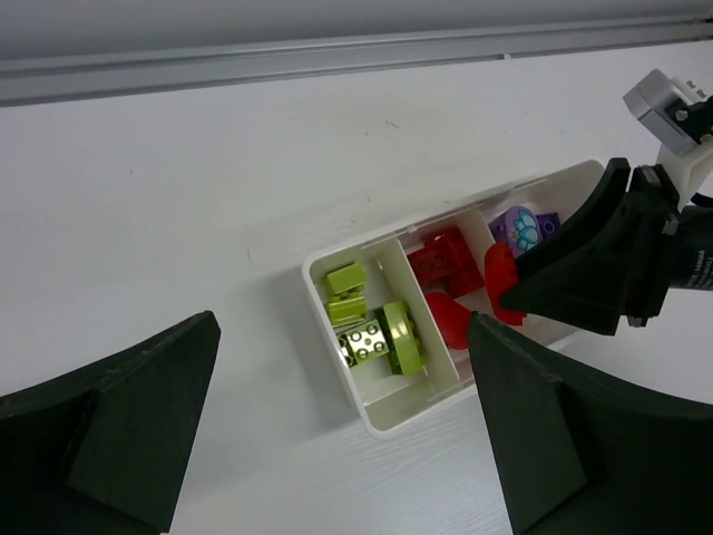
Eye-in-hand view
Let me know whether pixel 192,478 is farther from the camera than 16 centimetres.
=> Yes.
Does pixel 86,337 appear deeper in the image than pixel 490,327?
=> Yes.
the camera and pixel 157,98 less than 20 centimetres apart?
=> No.
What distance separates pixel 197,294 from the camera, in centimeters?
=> 38 centimetres.
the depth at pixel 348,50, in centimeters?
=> 47 centimetres.
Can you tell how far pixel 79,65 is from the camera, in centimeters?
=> 39 centimetres.
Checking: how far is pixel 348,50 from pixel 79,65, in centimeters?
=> 26 centimetres.
